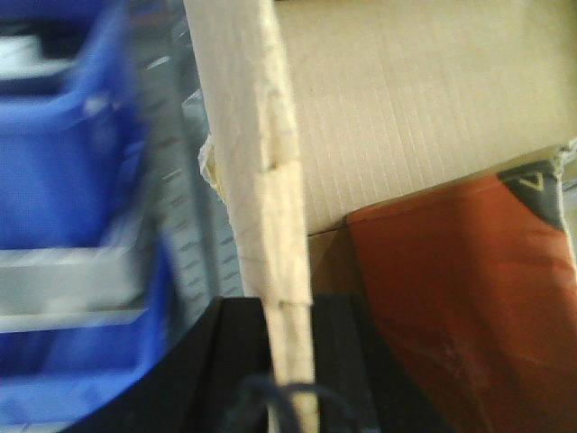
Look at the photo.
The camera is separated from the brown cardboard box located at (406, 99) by 11.6 in.
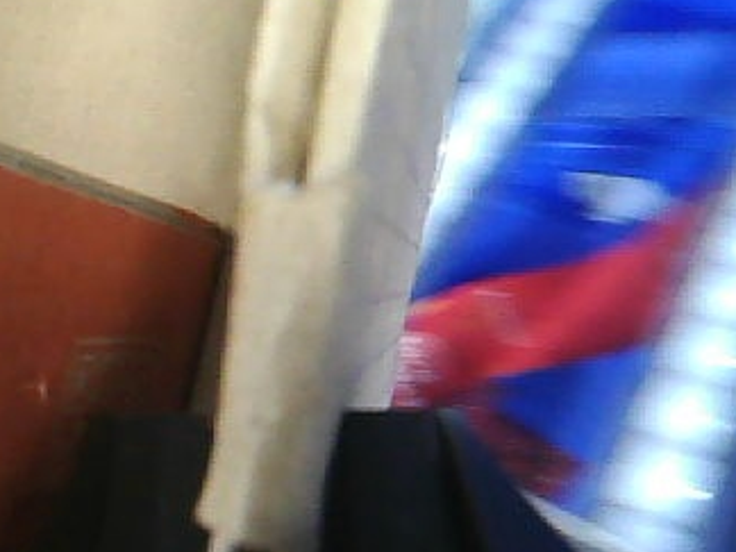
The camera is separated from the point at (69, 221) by 4.9 in.
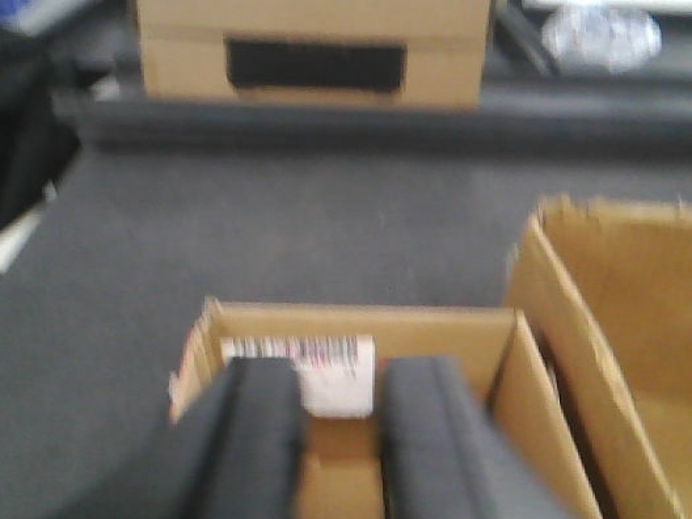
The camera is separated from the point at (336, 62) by 34.8 in.
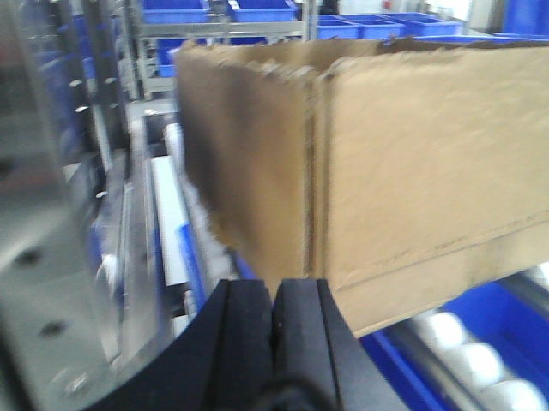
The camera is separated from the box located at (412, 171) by 9.7 in.
